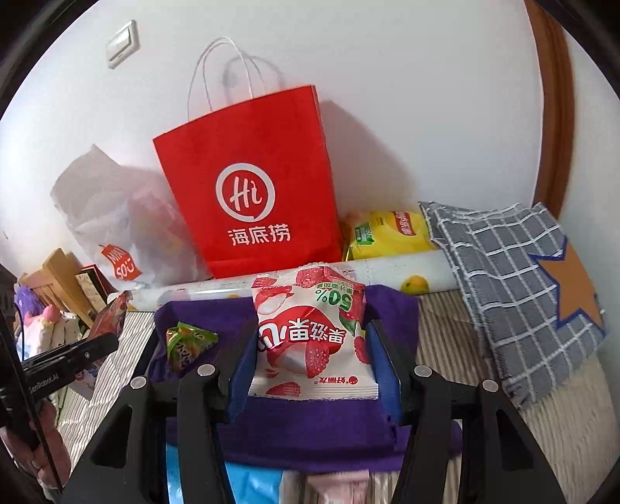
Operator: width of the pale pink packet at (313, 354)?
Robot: 47 millimetres
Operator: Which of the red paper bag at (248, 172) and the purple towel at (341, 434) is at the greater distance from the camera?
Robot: The red paper bag
